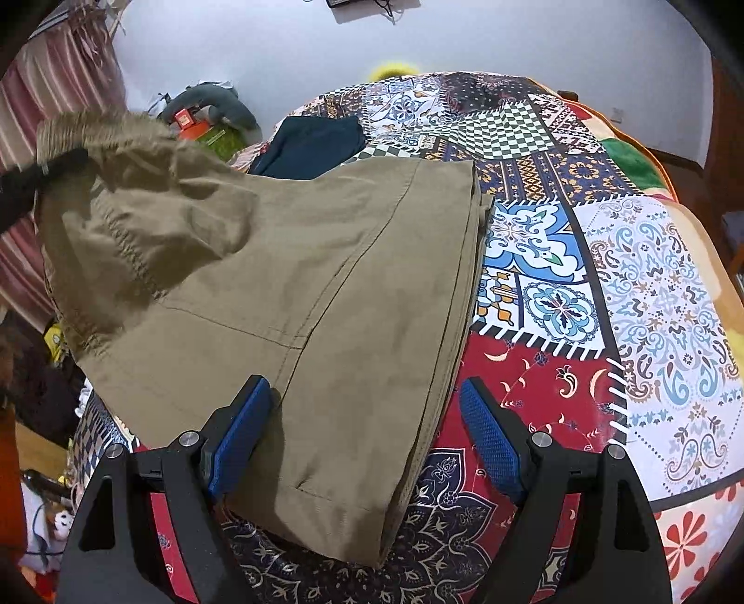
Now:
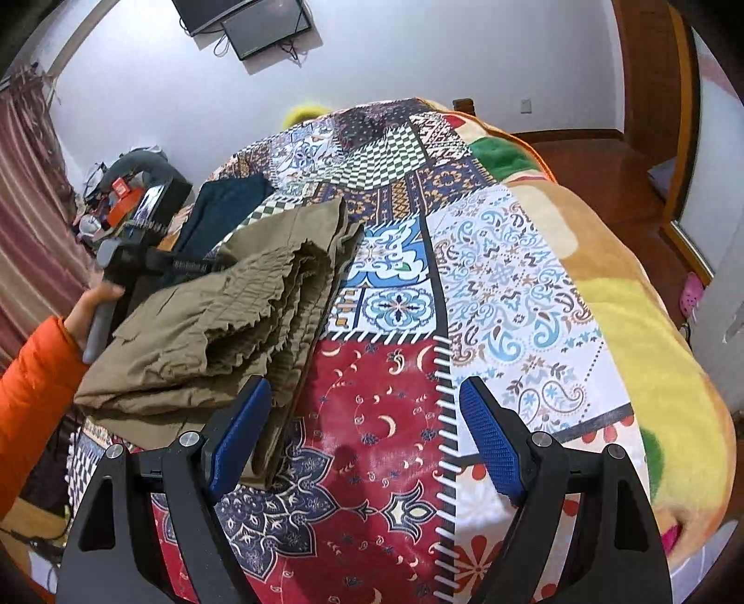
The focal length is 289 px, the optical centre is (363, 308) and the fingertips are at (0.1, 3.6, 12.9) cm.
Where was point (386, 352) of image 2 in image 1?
[555, 366]
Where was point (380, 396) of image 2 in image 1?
[553, 425]
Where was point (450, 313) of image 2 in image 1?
[616, 331]
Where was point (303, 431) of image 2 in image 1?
[463, 469]
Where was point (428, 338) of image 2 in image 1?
[600, 359]
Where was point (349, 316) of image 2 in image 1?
[512, 309]
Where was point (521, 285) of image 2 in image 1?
[683, 321]
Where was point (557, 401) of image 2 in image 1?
[708, 455]
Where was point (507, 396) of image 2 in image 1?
[674, 444]
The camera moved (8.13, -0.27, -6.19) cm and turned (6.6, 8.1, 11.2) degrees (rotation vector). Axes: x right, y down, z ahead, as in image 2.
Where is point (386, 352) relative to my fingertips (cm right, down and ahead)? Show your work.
Match in image 1: (555, 366)
Lens distortion: too large to triangulate
Estimated depth ≈ 21.1 cm
Right of the camera = (x - centre x) · depth / focal length = (386 - 363) · 21.1 / 289 = 1.7 cm
Down from the camera = (y - centre y) · depth / focal length = (352 - 308) · 21.1 / 289 = 3.2 cm
Offset = (right, down, depth) - fingertips = (1.7, 3.2, 21.1) - (0.1, 3.6, 12.9) = (1.6, -0.4, 8.2) cm
Is that point where the fingertips would close? no
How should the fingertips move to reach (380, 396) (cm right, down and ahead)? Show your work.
Match in image 1: (553, 425)
Lens distortion: too large to triangulate
Estimated depth ≈ 18.5 cm
Right of the camera ≈ 1.1 cm
Down from the camera ≈ 5.8 cm
Offset = (right, down, depth) - fingertips = (1.1, 5.8, 18.5) - (0.1, 3.6, 12.9) = (1.0, 2.2, 5.6) cm
Is that point where the fingertips would close? no
